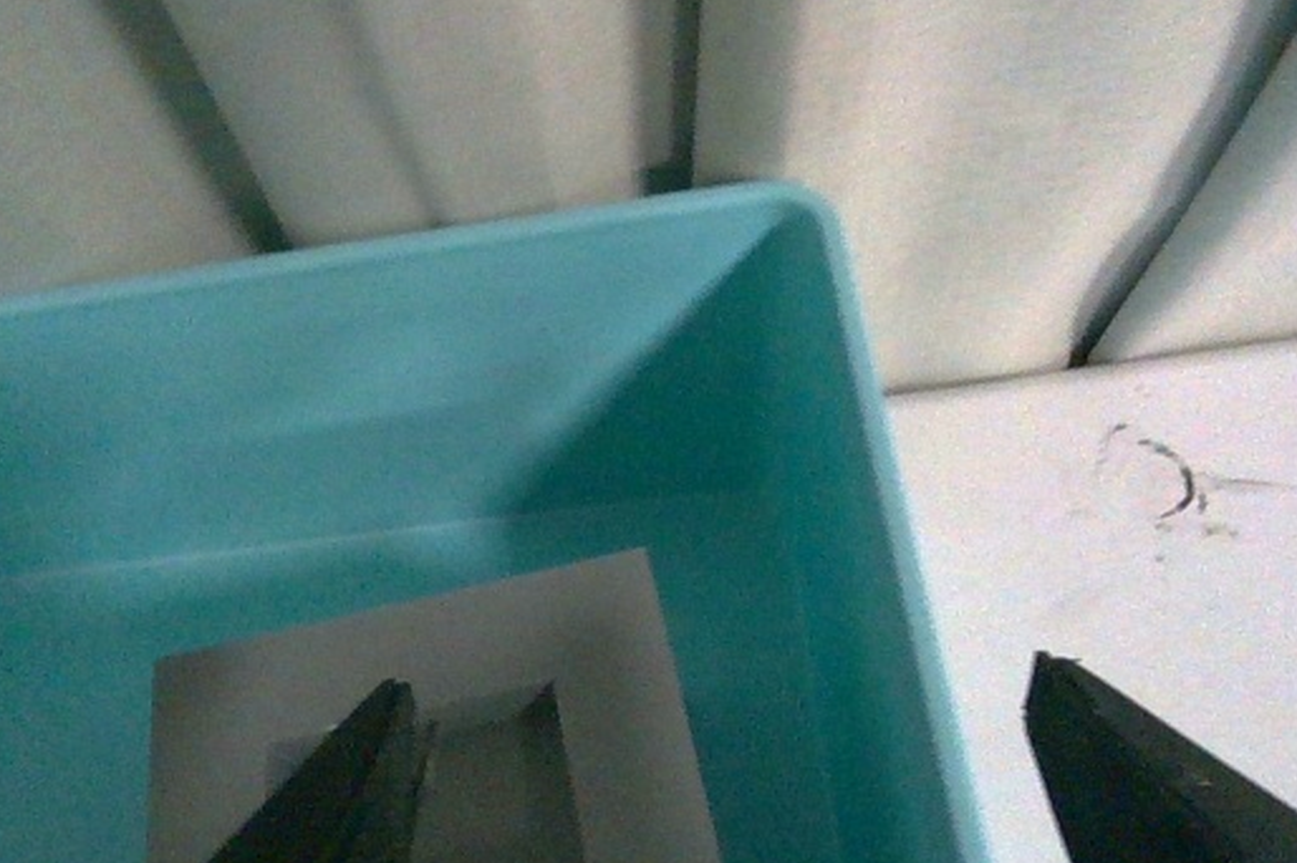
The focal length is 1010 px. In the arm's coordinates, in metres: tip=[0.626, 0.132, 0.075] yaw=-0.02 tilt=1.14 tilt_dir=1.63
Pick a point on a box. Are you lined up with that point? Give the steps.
Box: pixel (59, 490)
Spot straight below the gripper: (715, 848)
Error right in the image ≈ -0.164 m
Error up in the image ≈ 0.101 m
Image right, in the arm's axes = (cos(yaw), sin(yaw)) = (cos(-0.02), sin(-0.02)) = (1.000, -0.020)
Image up, in the arm's axes = (-sin(yaw), cos(yaw)) = (0.020, 1.000)
Move = error right · image right + error up · image up = -0.164 · (1.000, -0.020) + 0.101 · (0.020, 1.000) = (-0.162, 0.104) m
Target = tip + move = (0.626, 0.132) + (-0.162, 0.104) = (0.464, 0.236) m
Distance to move = √((-0.162)² + 0.104²) = 0.193 m
Lined up (within 0.02 m)? 0.193 ≥ 0.02, so no
